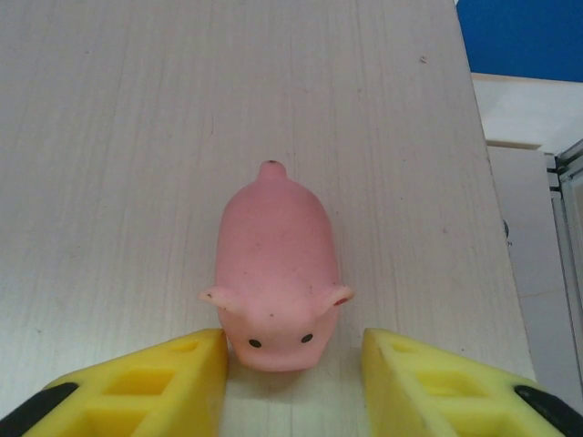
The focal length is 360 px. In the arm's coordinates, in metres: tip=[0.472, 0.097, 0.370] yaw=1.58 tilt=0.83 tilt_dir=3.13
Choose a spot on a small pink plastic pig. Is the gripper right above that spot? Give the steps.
Small pink plastic pig: at (273, 264)
Where the gripper would land: (294, 346)
Gap right in the picture ≈ -0.005 m
Gap up in the picture ≈ 0.016 m
Picture right, in the arm's axes = (cos(yaw), sin(yaw)) = (cos(1.58), sin(1.58)) = (-0.009, 1.000)
Picture up, in the arm's axes = (-sin(yaw), cos(yaw)) = (-1.000, -0.009)
Move = gap right × picture right + gap up × picture up = -0.005 × (-0.009, 1.000) + 0.016 × (-1.000, -0.009) = (-0.016, -0.005) m
Goal = tip + move = (0.472, 0.097) + (-0.016, -0.005) = (0.456, 0.092) m
Length of the move = √((-0.016)² + (-0.005)²) = 0.017 m
Lined up (within 0.02 m)? 0.017 < 0.02, so yes
